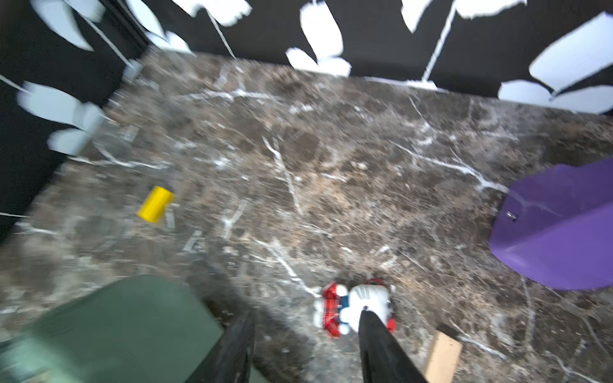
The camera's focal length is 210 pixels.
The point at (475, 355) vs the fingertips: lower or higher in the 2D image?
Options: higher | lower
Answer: lower
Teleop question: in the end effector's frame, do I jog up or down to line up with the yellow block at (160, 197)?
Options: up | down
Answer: down
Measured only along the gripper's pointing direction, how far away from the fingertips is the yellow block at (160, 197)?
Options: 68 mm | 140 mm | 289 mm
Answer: 289 mm
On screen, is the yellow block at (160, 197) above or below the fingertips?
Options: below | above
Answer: above
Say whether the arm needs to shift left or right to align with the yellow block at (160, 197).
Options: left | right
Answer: left
